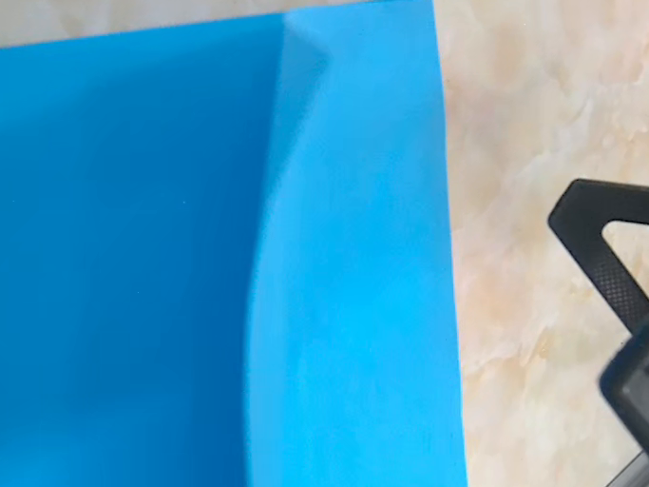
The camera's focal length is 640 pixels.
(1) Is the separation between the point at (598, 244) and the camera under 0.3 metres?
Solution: Yep.
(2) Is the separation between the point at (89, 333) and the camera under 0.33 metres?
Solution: Yep.
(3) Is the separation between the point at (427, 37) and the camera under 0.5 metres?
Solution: Yep.
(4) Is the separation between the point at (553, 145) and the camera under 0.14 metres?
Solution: Nope.
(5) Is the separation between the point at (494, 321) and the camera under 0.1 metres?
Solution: Nope.
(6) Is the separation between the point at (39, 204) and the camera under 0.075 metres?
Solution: Nope.
